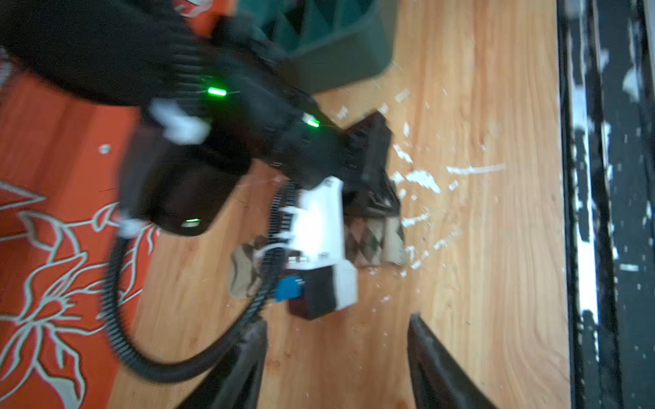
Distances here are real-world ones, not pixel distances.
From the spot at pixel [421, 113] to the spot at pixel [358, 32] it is 4.5 inches.
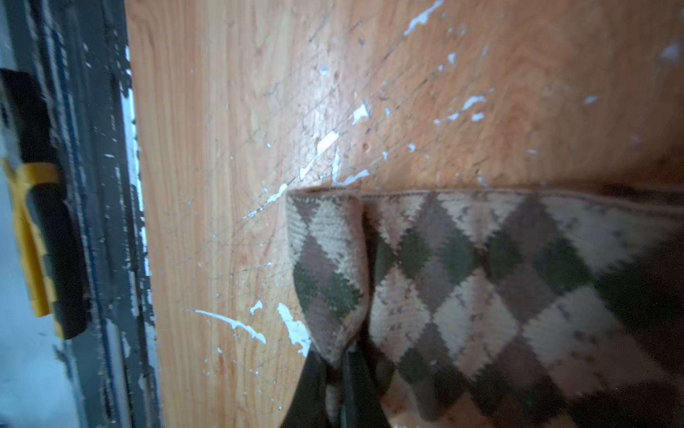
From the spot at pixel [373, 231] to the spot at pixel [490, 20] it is 2.7 inches.
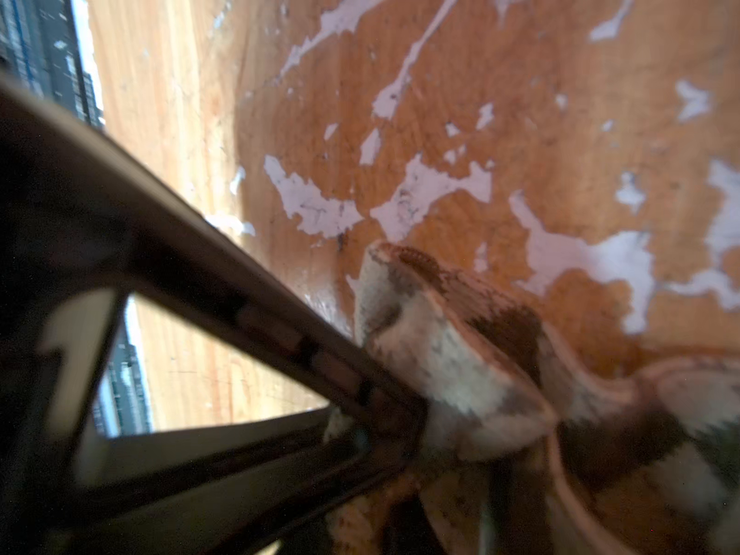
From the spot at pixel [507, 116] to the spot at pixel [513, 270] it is 1.3 inches.
